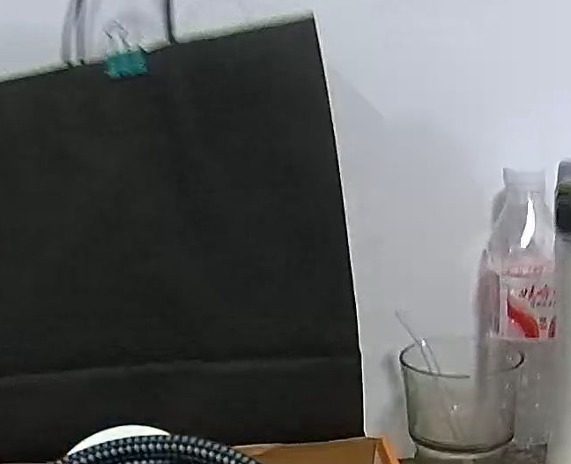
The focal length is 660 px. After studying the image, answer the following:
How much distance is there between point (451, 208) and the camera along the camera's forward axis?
1.666 ft

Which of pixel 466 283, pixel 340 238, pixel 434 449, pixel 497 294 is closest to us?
pixel 340 238

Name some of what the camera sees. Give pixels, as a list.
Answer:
- glass [456,419]

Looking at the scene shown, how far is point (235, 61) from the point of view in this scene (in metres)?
0.383

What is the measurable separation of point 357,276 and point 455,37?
206mm

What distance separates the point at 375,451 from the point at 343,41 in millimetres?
296

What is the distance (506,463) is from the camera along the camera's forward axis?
1.367 feet

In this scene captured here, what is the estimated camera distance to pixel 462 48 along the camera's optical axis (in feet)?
1.608

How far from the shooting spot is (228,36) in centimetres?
38.2

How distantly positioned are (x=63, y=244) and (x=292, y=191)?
0.148 metres

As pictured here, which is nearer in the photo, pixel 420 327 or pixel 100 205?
pixel 100 205

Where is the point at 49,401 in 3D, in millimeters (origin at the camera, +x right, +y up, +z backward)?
(-156, -110, -403)

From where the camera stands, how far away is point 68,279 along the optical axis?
1.314 feet

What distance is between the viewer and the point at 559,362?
1.274 feet

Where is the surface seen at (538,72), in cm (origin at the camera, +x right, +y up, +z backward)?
(20.6, 13.6, -49.2)

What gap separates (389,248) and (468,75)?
152 millimetres

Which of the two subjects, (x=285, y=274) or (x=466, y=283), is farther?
(x=466, y=283)

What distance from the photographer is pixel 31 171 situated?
1.305ft
